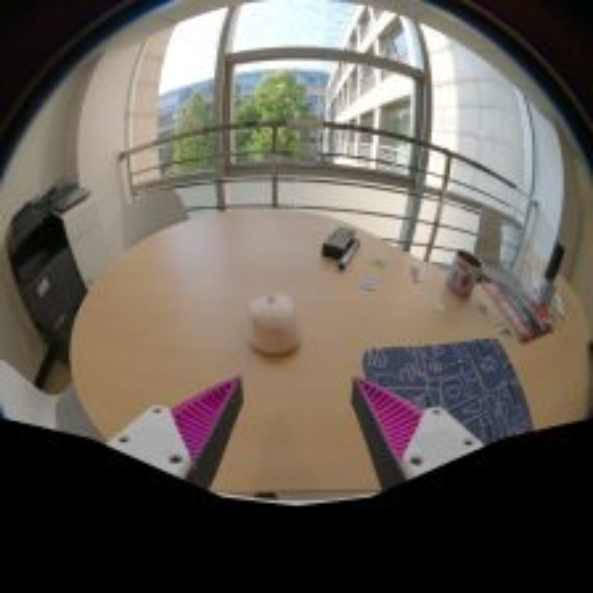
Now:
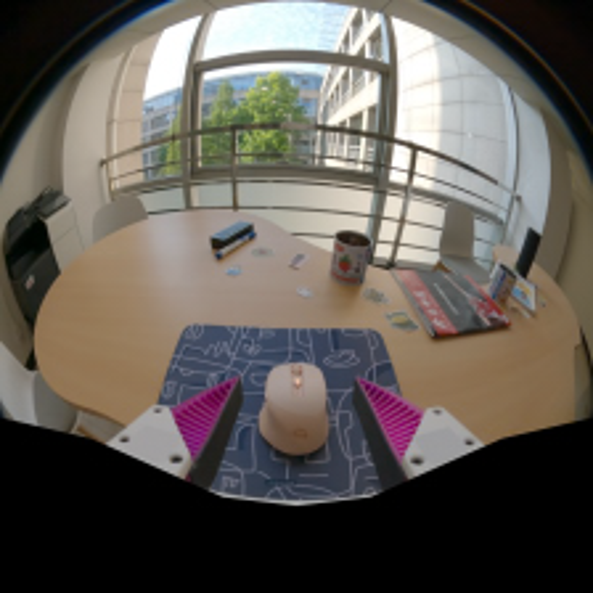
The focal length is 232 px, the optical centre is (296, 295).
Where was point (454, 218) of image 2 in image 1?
[486, 224]
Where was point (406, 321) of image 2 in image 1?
[505, 329]
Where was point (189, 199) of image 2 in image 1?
[222, 197]
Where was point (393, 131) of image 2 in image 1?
[428, 136]
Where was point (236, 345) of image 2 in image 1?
[422, 365]
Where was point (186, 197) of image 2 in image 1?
[219, 194]
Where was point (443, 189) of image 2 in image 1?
[471, 194]
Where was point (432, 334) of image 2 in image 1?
[522, 339]
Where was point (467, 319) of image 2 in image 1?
[531, 324]
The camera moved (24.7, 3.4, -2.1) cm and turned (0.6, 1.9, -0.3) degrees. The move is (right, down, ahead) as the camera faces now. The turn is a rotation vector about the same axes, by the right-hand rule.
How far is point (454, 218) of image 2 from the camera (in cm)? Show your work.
Match in image 1: (486, 224)
Lens distortion: too large to triangulate
Depth ≈ 119.3 cm
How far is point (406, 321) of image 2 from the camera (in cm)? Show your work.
Match in image 1: (505, 329)
Lens distortion: too large to triangulate
Depth ≈ 36.4 cm
